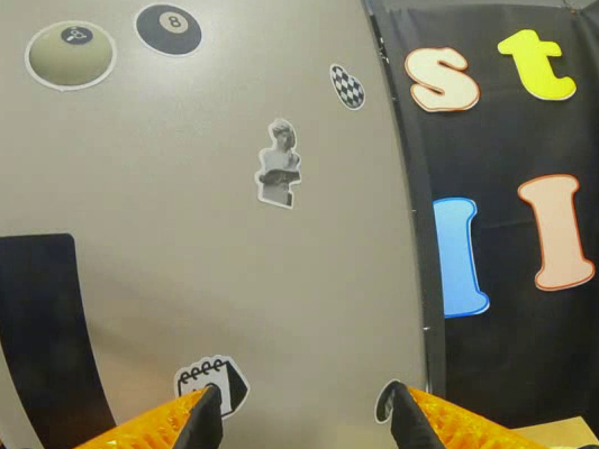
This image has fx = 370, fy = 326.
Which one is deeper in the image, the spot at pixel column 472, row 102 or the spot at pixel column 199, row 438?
the spot at pixel column 472, row 102
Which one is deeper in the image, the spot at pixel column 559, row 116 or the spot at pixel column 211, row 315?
the spot at pixel column 559, row 116
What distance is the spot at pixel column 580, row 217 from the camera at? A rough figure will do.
0.67 metres
